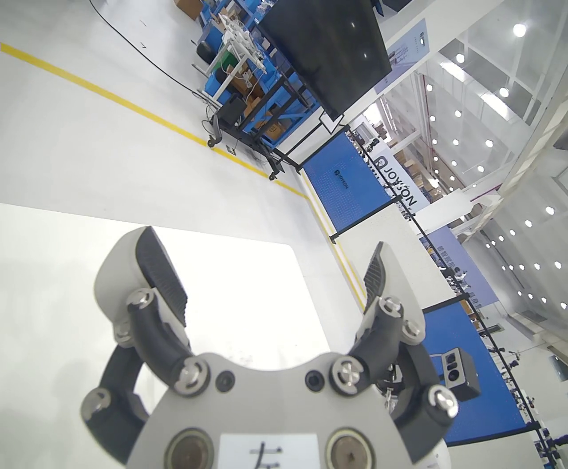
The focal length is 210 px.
The extra depth of the point at [191, 65] over the point at [213, 224] is 1.2 metres.
The z-distance from the camera to the point at [192, 29] is 3.8 metres.
Between the point at [294, 203] and the point at [236, 271], the one more in the foreground is the point at [236, 271].
The direct distance between the point at [397, 111] and the point at [191, 65] works out to 6.6 metres.
Relative to the camera, the point at [397, 111] sits at a depth of 6.7 metres.
The actual distance between the point at [192, 29] and the point at [79, 356] is close to 5.6 metres.
The vector from the point at [213, 224] to the point at [236, 271] has a length of 1.1 metres.
The camera is separated from the point at [79, 356] by 0.3 metres.
